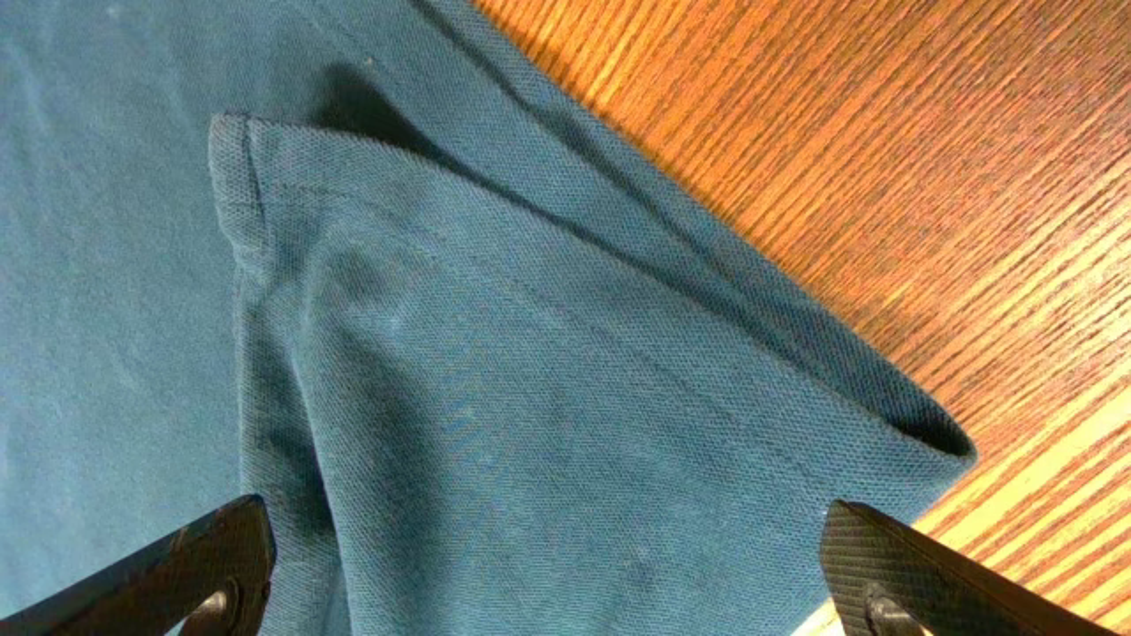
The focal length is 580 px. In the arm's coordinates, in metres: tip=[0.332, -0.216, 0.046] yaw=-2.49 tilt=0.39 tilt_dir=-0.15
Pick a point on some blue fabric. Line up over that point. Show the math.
Blue fabric: pixel (548, 416)
Going straight down, the gripper lands at: (620, 420)
Offset right in the image ≈ -0.019 m
Offset up in the image ≈ 0.000 m
Image right, in the arm's axes = (cos(yaw), sin(yaw)) = (cos(-2.49), sin(-2.49)) = (-0.795, -0.606)
Image up, in the arm's axes = (-sin(yaw), cos(yaw)) = (0.606, -0.795)
Move = offset right × image right + offset up × image up = -0.019 × (-0.795, -0.606) + 0.000 × (0.606, -0.795) = (0.015, 0.012) m
Target = tip + move = (0.332, -0.216) + (0.015, 0.012) = (0.347, -0.204) m
Distance to move = √(0.015² + 0.012²) = 0.019 m
Already lined up (within 0.02 m)? 0.019 < 0.02, so yes
